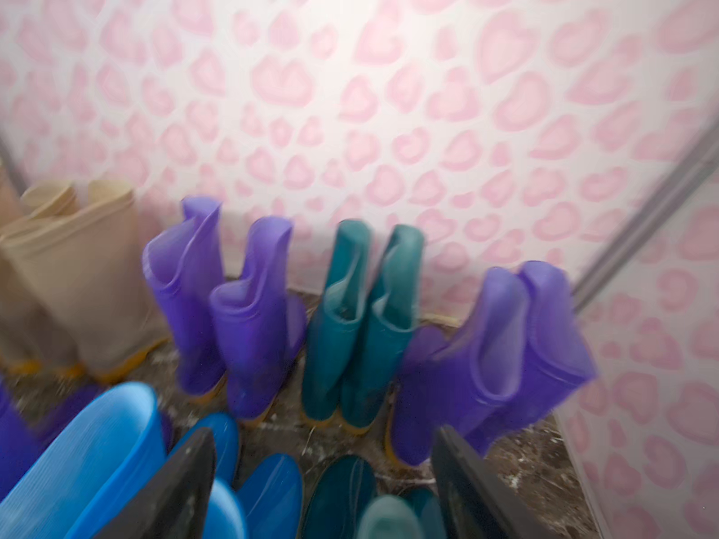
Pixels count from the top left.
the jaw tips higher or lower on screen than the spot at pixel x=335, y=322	lower
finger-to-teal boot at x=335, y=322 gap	0.18 m
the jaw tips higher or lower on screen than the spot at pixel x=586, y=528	higher
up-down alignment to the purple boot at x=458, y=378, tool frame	down by 0.12 m
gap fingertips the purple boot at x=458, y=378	0.23 m
